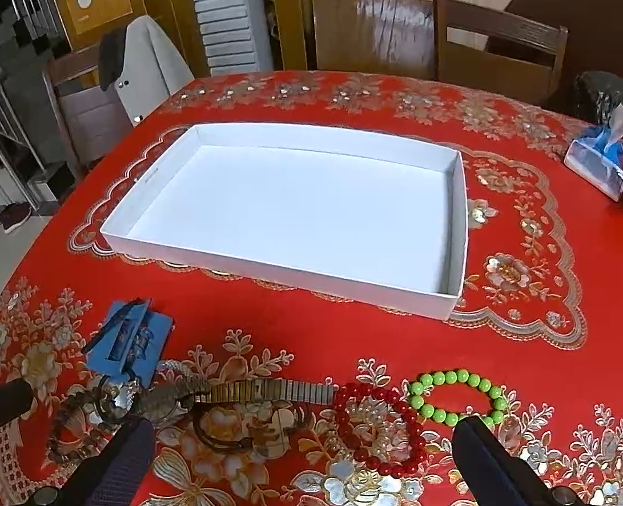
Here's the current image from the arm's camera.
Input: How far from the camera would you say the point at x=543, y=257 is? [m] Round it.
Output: About 0.30 meters.
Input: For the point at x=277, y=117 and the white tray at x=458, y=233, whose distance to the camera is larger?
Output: The point at x=277, y=117.
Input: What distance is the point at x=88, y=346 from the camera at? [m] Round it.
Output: About 0.23 meters.
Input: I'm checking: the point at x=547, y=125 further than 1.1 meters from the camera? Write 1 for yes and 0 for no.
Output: 0
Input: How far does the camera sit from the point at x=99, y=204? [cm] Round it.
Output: About 41 centimeters.
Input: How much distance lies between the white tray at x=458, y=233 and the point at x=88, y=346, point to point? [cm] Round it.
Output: About 33 centimeters.
